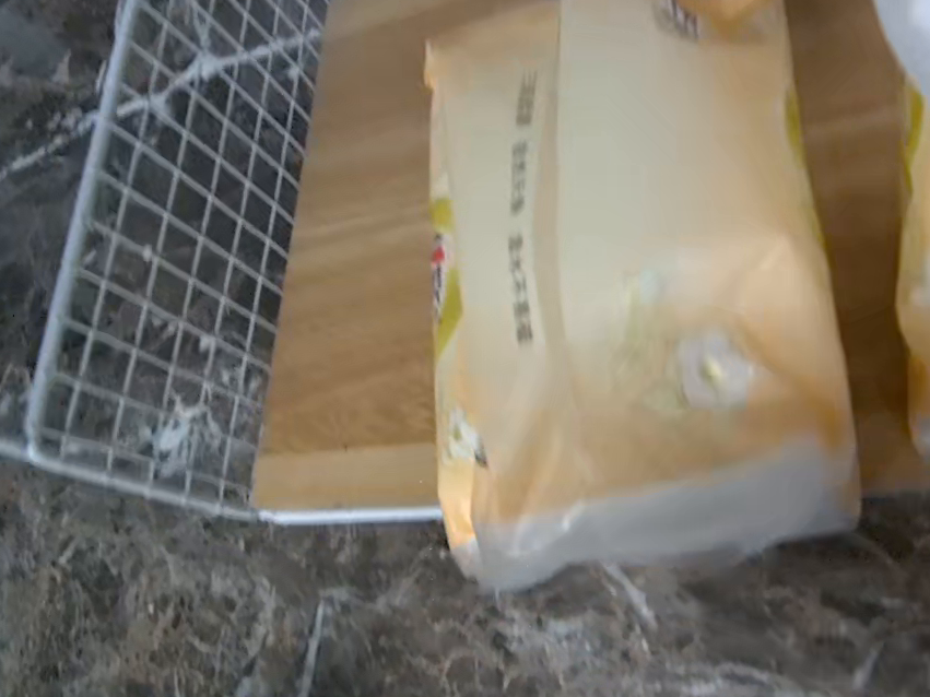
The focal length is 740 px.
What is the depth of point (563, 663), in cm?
19.7
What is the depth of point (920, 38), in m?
0.122
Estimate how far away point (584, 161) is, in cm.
14.6
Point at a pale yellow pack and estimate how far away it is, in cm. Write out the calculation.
Position in the image: (640, 380)
Edges: (435, 285), (816, 226)
Size in pixels = √((816 - 435)² + (285 - 226)²) = 386 px
Physical size ≈ 7.5 cm
Distance from the camera = focal length × physical size / size in pixels = 740 × 7.5 / 386 = 14.4 cm
